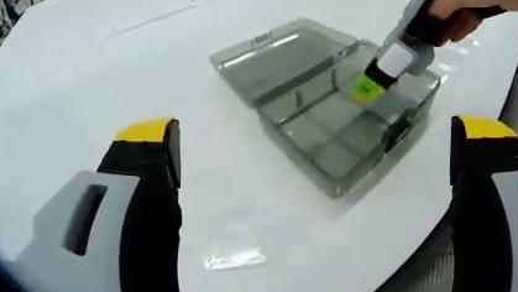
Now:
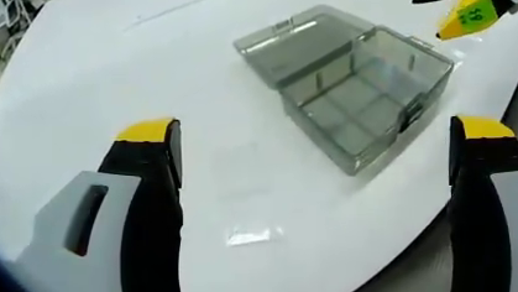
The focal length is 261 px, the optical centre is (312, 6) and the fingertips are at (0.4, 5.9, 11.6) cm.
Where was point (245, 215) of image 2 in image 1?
[227, 239]
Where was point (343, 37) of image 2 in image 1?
[324, 52]
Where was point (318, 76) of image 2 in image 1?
[298, 93]
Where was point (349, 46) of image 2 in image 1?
[330, 61]
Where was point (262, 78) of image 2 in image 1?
[240, 95]
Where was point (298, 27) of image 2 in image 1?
[278, 41]
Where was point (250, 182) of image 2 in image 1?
[229, 204]
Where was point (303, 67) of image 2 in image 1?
[283, 83]
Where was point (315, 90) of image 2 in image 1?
[296, 108]
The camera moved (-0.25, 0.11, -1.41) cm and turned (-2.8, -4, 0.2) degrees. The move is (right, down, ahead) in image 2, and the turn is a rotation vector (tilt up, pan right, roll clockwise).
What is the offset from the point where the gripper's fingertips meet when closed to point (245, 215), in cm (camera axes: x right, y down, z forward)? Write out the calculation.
Same point in image 1: (227, 239)
Lens distortion: too large to triangulate
Depth by eye: about 16.4 cm
Right of the camera: about -5.7 cm
Down from the camera: about 17.9 cm
From the fingertips = (right, down, depth) - fingertips = (-5.7, 17.9, 16.4) - (0.4, 5.9, 11.6) = (-6.1, 12.0, 4.8) cm
Between the fingers? no
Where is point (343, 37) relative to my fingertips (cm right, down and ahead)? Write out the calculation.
Same point in image 1: (324, 52)
Lens distortion: small
Without the rotation = (324, 52) rotated by (2.8, 4, -0.2) degrees = (342, 39)
Parallax in y = 39 - 37 = 2 px, too small to triangulate
Depth by eye: about 33.6 cm
Right of the camera = (x - centre x) * depth / focal length = (343 - 312) * 33.6 / 261 = 4.0 cm
Down from the camera = (y - centre y) * depth / focal length = (37 - 6) * 33.6 / 261 = 4.0 cm
From the fingertips = (right, down, depth) - fingertips = (4.0, 4.0, 33.6) - (0.4, 5.9, 11.6) = (3.6, -1.9, 22.0) cm
Between the fingers? no
